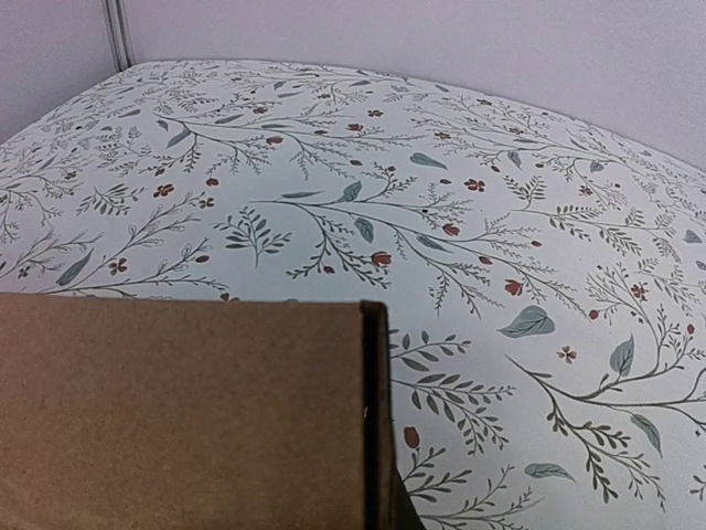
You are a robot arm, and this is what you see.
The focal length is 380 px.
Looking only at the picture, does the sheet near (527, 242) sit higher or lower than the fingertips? Higher
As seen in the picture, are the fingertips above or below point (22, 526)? Above
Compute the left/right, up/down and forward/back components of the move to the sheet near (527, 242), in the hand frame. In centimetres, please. Right: 11.2 cm, up: 0.4 cm and forward: 14.8 cm
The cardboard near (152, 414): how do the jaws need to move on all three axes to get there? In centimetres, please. Left: 2.5 cm, up: 5.5 cm and back: 3.6 cm
